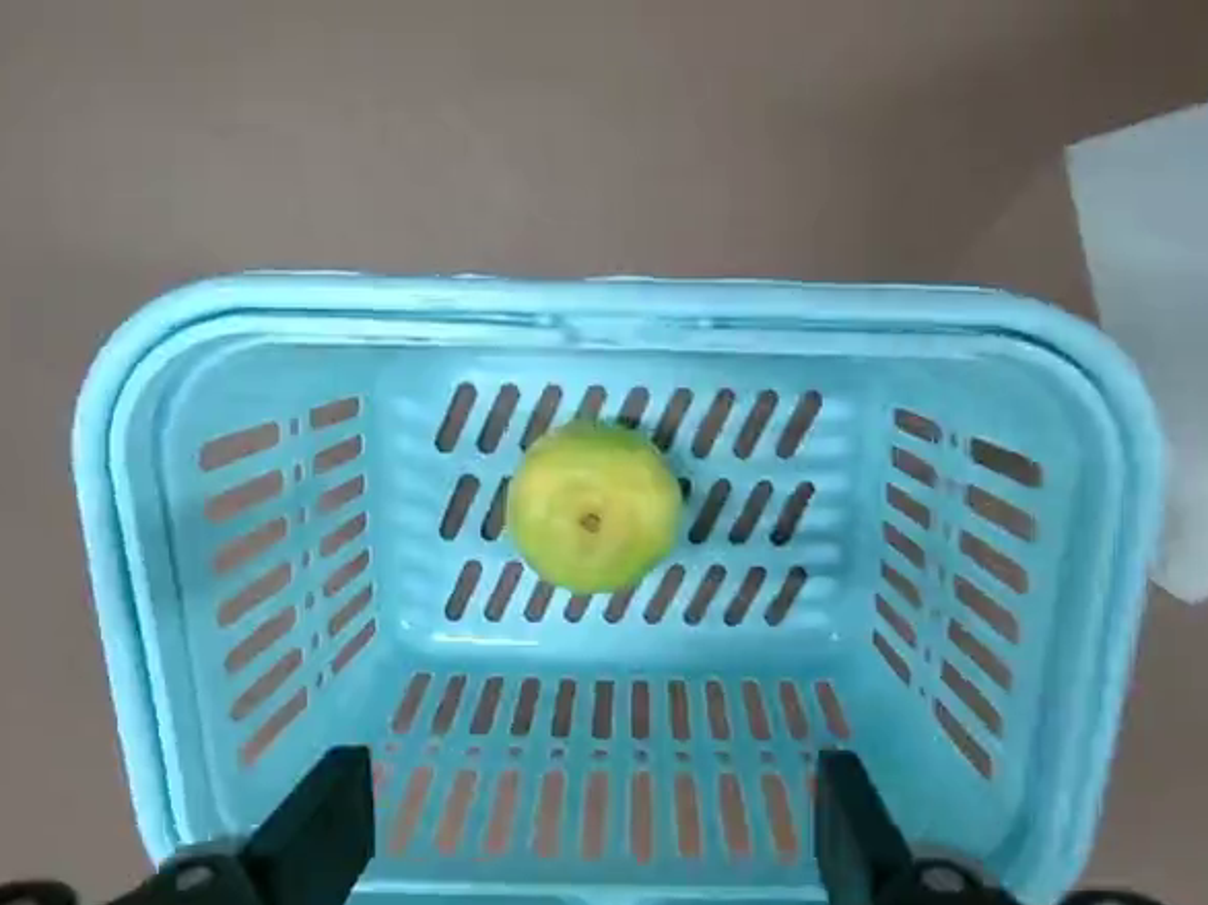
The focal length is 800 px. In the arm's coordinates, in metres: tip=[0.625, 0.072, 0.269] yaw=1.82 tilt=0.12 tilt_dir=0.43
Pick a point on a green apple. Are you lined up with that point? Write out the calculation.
Green apple: at (592, 489)
Where the gripper would land: (619, 508)
Gap right in the image ≈ -0.012 m
Gap up in the image ≈ 0.009 m
Image right, in the arm's axes = (cos(yaw), sin(yaw)) = (cos(1.82), sin(1.82)) = (-0.247, 0.969)
Image up, in the arm's axes = (-sin(yaw), cos(yaw)) = (-0.969, -0.247)
Move = gap right × image right + gap up × image up = -0.012 × (-0.247, 0.969) + 0.009 × (-0.969, -0.247) = (-0.006, -0.014) m
New position = tip + move = (0.625, 0.072) + (-0.006, -0.014) = (0.619, 0.058) m
Distance to move = √((-0.006)² + (-0.014)²) = 0.015 m
Lined up (within 0.02 m)? 0.015 < 0.02, so yes
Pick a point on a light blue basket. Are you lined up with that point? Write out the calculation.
Light blue basket: at (918, 468)
Where the gripper would land: (619, 508)
Gap right in the image ≈ 0.136 m
Gap up in the image ≈ 0.015 m
Image right, in the arm's axes = (cos(yaw), sin(yaw)) = (cos(1.82), sin(1.82)) = (-0.247, 0.969)
Image up, in the arm's axes = (-sin(yaw), cos(yaw)) = (-0.969, -0.247)
Move = gap right × image right + gap up × image up = 0.136 × (-0.247, 0.969) + 0.015 × (-0.969, -0.247) = (-0.048, 0.128) m
New position = tip + move = (0.625, 0.072) + (-0.048, 0.128) = (0.577, 0.200) m
Distance to move = √((-0.048)² + 0.128²) = 0.137 m
Lined up (within 0.02 m)? 0.137 ≥ 0.02, so no
